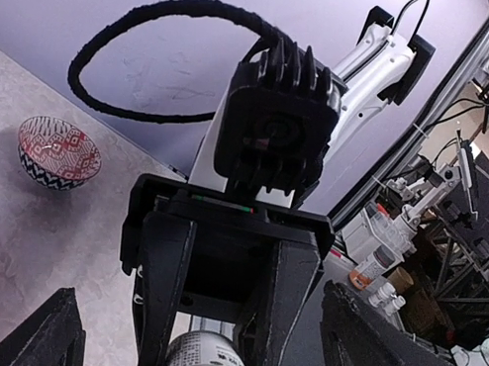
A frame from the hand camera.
1. If this photo were cut into a left photo and a right photo, which one, left or right, would the patterned bowl @ (x=60, y=157) mostly be missing from?
Right
2. Which half of the photo, right or left, would you crop off to keep the patterned bowl @ (x=60, y=157)?
Right
